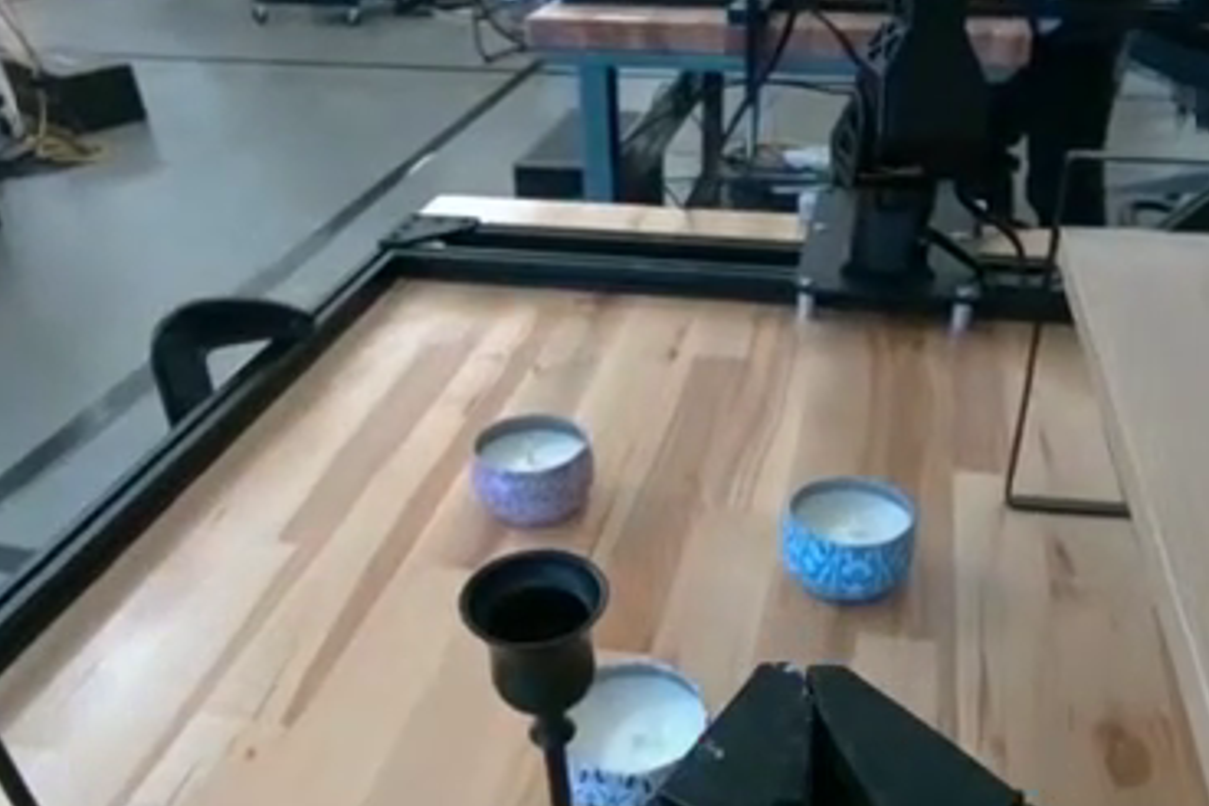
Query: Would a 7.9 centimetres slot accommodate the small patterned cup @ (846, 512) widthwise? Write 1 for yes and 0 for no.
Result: 1
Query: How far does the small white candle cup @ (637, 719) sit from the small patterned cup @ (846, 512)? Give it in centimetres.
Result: roughly 16.8 centimetres
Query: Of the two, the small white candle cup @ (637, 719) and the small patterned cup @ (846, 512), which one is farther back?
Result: the small patterned cup
